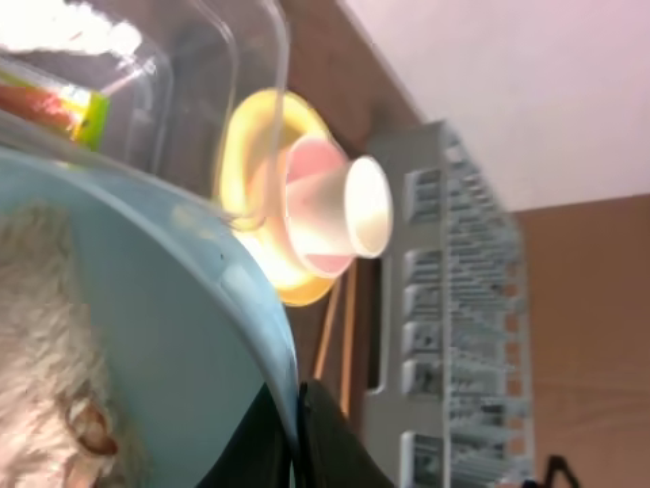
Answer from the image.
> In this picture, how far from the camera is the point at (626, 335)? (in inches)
Roughly 38 inches.
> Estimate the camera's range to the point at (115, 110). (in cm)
Its depth is about 26 centimeters.
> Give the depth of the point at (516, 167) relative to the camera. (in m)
That's 0.91 meters.
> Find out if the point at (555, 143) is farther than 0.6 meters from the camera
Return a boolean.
true
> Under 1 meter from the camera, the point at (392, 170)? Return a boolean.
true
